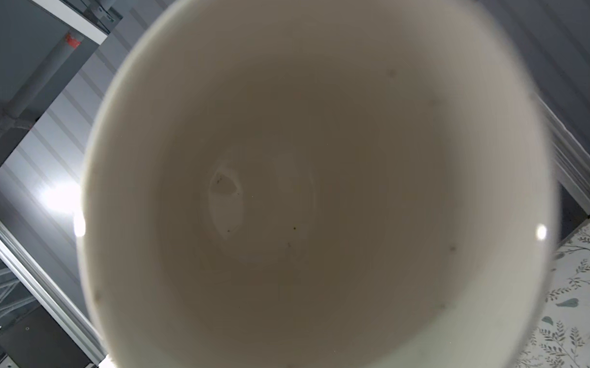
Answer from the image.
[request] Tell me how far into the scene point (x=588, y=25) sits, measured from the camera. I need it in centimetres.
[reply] 51.3 centimetres
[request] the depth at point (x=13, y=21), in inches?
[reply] 83.5 inches
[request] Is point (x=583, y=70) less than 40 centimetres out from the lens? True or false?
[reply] false
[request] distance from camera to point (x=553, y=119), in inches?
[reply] 26.9 inches
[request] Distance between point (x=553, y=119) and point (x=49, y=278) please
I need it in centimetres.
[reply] 113.6 centimetres
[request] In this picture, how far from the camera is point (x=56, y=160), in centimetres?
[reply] 71.7 centimetres
